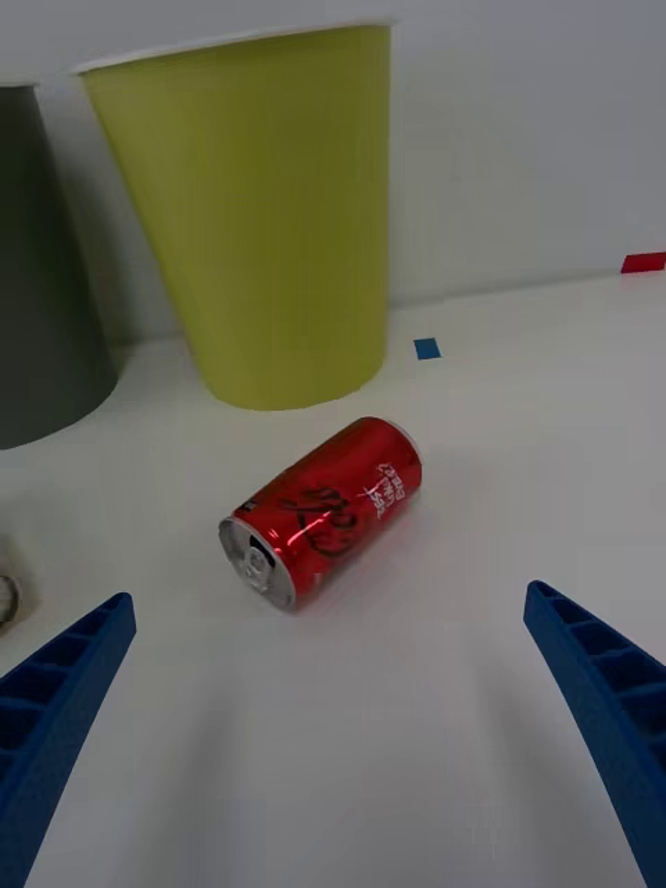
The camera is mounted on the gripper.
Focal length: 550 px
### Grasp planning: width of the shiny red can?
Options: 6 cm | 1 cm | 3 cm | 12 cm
6 cm

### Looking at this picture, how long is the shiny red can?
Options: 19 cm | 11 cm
11 cm

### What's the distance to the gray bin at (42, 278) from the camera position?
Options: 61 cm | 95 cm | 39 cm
39 cm

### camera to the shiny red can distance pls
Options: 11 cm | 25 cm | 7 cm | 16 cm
25 cm

